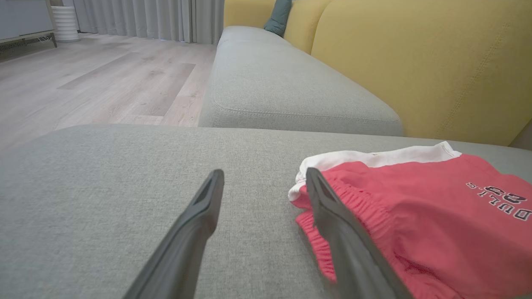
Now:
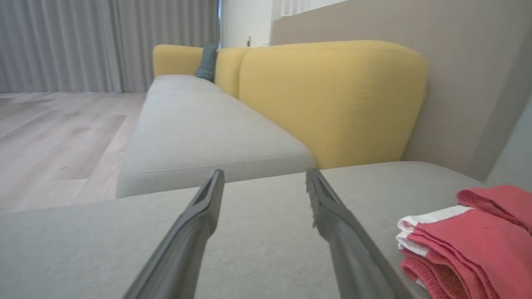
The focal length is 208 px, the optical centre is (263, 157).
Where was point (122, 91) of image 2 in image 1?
[190, 41]
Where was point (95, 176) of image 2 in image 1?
[169, 116]
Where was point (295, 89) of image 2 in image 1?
[392, 45]
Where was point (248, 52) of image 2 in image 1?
[330, 2]
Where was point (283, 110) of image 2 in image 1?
[369, 70]
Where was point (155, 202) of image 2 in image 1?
[255, 134]
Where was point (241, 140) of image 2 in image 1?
[326, 94]
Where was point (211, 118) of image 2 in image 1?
[291, 68]
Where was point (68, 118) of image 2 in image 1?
[145, 61]
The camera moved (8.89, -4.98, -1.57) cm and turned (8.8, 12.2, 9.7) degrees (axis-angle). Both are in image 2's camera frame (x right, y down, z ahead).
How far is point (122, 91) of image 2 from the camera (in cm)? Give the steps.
In image 1: (190, 41)
Lens distortion: small
With the camera's turn undone = (190, 41) rotated by (-8.8, -12.2, -9.7) degrees = (125, 87)
Parallax in y = 87 − 91 = -4 px, too small to triangulate
Depth by eye ≈ 304.8 cm
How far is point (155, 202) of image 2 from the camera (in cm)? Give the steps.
In image 1: (255, 134)
Lens distortion: small
With the camera's turn undone = (255, 134) rotated by (-8.8, -12.2, -9.7) degrees = (209, 171)
Parallax in x = 209 − 155 = 54 px
Pixels from centre = 209 − 263 = -54 px
Depth = (focal length × move right − pixels from centre × move ahead) / parallax = (208 × 8.89 − (-54) × (-1.57)) / 54 = (1849.12 − 84.78) / 54 = 1764.34 / 54 = 32.7 cm
